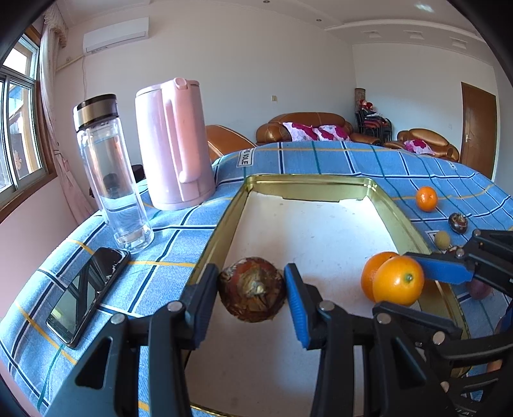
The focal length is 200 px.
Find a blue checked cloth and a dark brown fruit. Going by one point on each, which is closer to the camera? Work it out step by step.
Blue checked cloth: at (155, 277), depth ≈ 19.2 cm
Dark brown fruit: at (252, 287), depth ≈ 9.9 cm
Compare the depths: 9.9 < 19.2
Closer to the camera: dark brown fruit
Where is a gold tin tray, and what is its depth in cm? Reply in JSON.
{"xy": [301, 190], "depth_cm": 29.1}
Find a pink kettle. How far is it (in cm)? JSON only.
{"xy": [168, 133], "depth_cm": 26.4}
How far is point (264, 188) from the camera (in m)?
0.30
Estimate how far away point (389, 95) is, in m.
2.71
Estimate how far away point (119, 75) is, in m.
1.36
